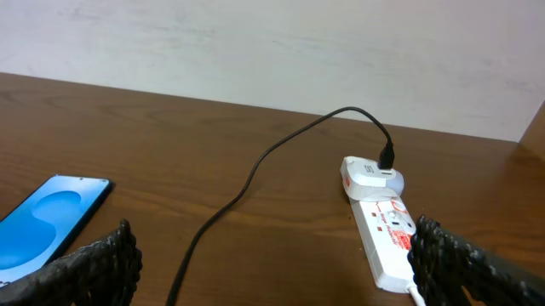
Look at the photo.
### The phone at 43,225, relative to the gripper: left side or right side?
left

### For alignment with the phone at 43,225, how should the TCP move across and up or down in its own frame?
23.1 centimetres to the left and 11.3 centimetres down

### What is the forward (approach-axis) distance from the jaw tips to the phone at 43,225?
14.8 centimetres

